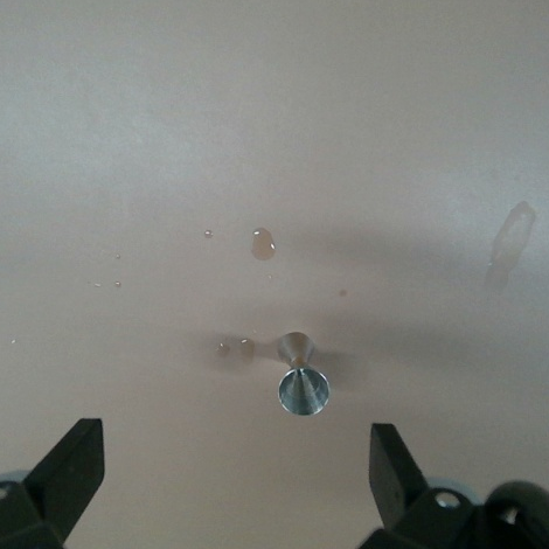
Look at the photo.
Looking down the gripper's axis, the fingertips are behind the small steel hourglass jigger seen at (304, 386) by 0.27 metres.
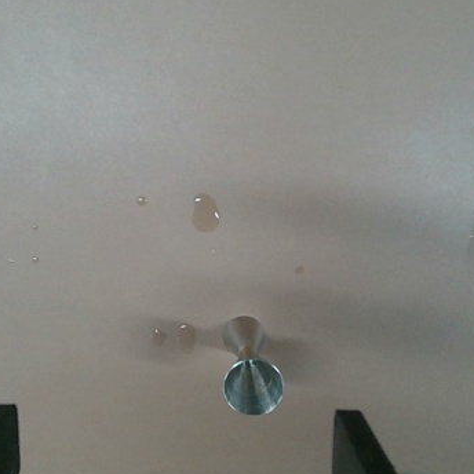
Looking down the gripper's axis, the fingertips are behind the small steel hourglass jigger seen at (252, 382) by 0.27 metres.
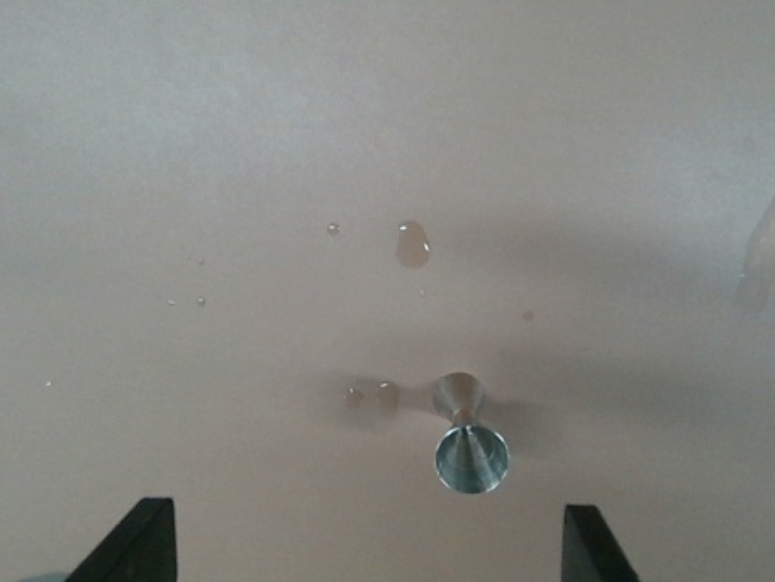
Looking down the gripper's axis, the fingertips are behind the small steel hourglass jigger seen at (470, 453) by 0.26 metres.
